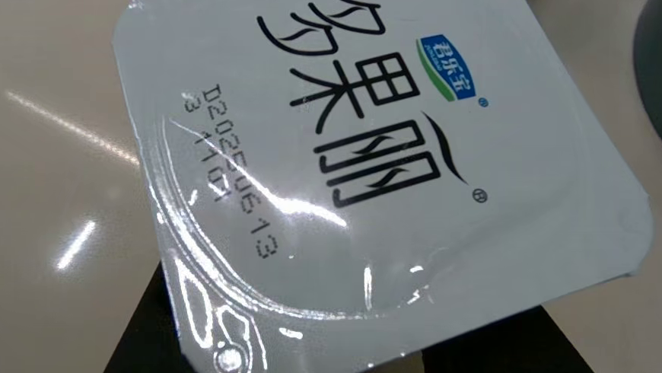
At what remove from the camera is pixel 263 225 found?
7.2cm

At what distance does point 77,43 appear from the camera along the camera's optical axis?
17.6 centimetres

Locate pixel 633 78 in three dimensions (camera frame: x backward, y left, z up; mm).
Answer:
(-174, -98, 35)

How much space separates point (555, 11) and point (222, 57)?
14.9 centimetres

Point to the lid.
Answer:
(377,147)

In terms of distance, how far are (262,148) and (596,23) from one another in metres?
0.158

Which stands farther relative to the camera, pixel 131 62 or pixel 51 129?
pixel 51 129

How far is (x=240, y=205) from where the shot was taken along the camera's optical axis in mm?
73

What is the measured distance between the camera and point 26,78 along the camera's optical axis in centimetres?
16.9

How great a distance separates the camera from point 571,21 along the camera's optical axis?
18.5 cm

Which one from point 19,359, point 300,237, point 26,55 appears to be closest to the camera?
point 300,237

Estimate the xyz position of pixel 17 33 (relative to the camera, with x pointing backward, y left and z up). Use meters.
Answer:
(-0.177, 0.118, 0.058)

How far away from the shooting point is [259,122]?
0.078m

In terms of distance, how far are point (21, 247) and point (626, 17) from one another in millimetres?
216

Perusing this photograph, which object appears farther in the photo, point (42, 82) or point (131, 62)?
point (42, 82)

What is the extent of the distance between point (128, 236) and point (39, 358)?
0.041 meters

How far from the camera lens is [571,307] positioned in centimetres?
14.4

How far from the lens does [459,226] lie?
0.240 ft
